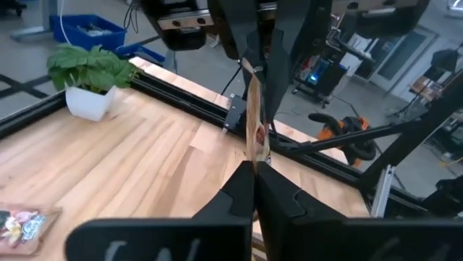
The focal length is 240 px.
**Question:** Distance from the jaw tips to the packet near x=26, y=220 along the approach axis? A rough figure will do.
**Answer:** about 13 centimeters

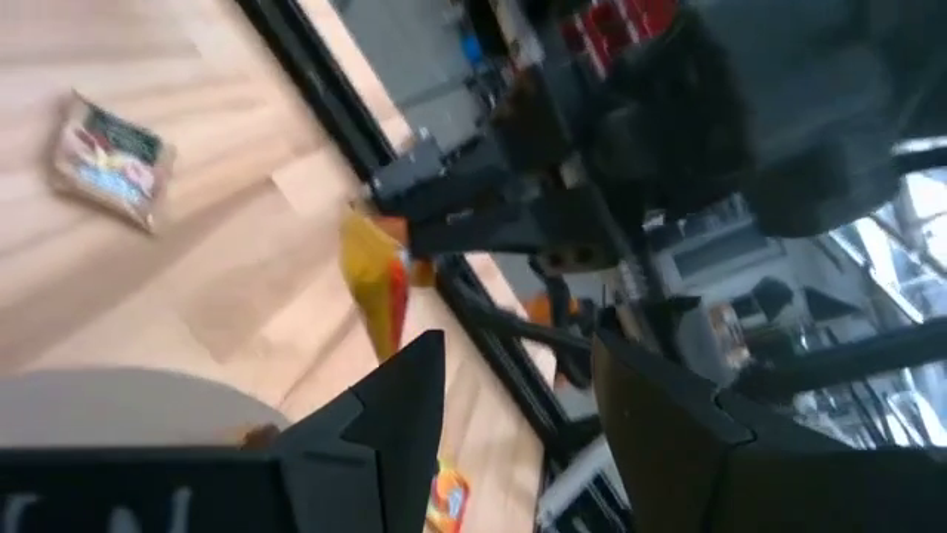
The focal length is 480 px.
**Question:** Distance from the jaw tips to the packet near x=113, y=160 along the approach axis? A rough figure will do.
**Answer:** about 20 centimeters

